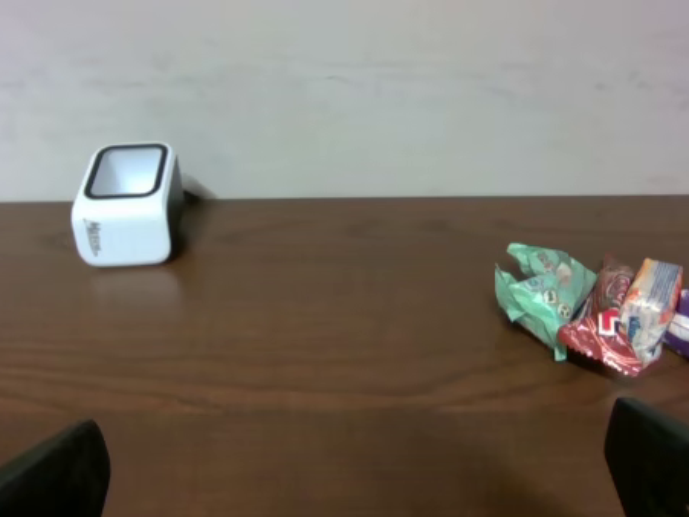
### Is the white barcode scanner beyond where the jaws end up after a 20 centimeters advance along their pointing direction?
Yes

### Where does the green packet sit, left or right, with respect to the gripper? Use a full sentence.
Relative to the end effector, the green packet falls on the right.

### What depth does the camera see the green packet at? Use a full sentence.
From the look of it, the green packet is 35.5 centimeters from the camera.

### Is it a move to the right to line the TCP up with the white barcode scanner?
No

